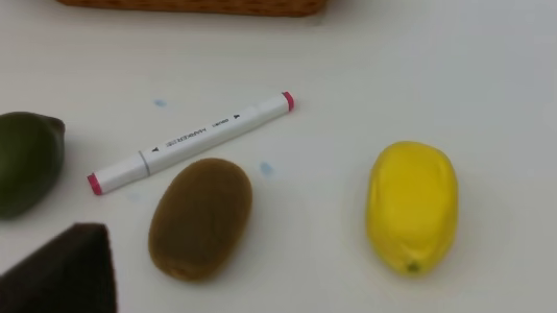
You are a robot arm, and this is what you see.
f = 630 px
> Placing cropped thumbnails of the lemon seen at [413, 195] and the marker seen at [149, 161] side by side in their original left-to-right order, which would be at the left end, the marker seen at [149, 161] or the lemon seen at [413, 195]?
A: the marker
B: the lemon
A
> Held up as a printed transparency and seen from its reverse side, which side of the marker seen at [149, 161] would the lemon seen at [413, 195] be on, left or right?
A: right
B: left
B
